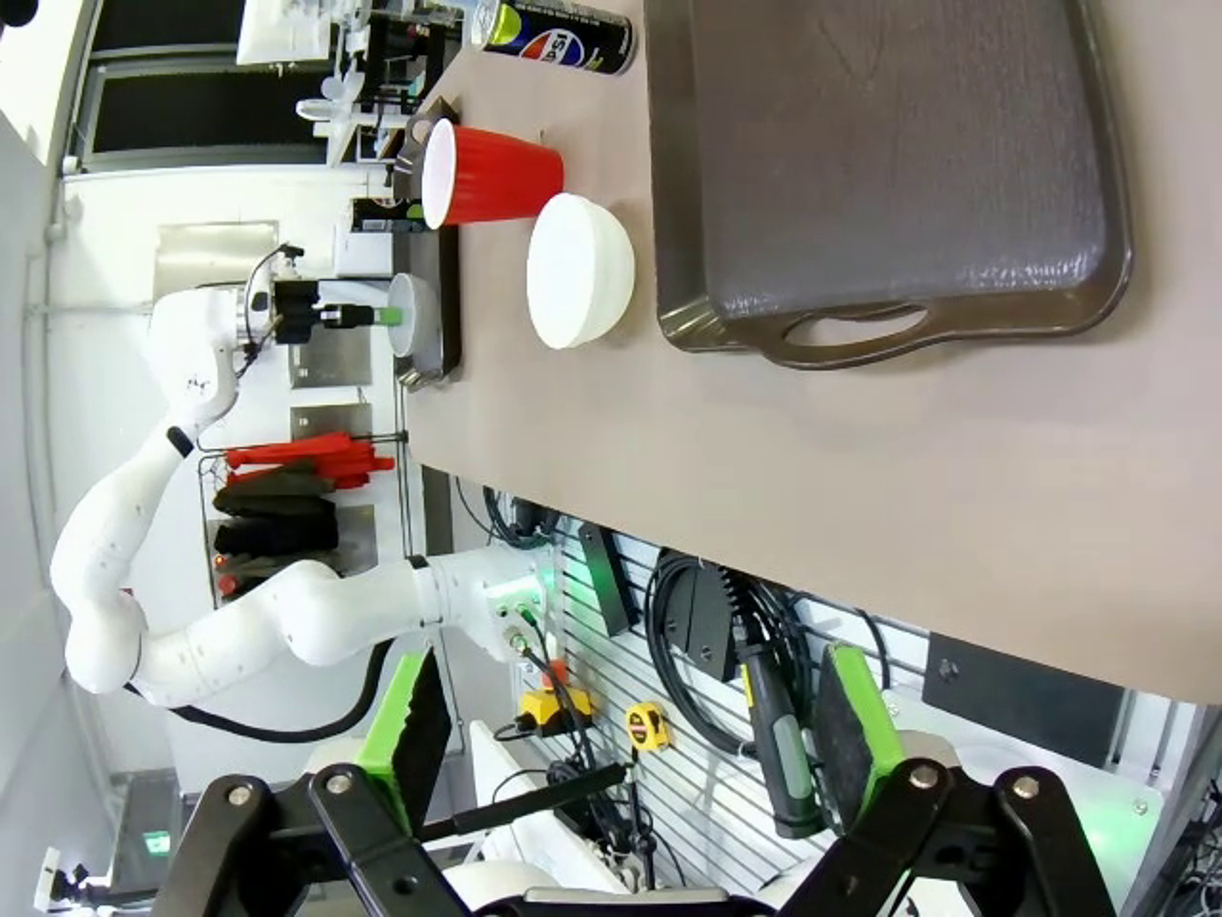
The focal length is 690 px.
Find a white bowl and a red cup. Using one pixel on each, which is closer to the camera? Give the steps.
White bowl: pixel (583, 258), depth ≈ 45.4 cm
Red cup: pixel (485, 176), depth ≈ 52.6 cm
Compare the depths: 45.4 < 52.6
Answer: white bowl
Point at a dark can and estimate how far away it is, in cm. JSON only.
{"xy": [537, 29], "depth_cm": 41.7}
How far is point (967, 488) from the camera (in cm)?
27.5
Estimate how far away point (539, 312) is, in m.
0.520
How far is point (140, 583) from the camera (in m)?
3.498
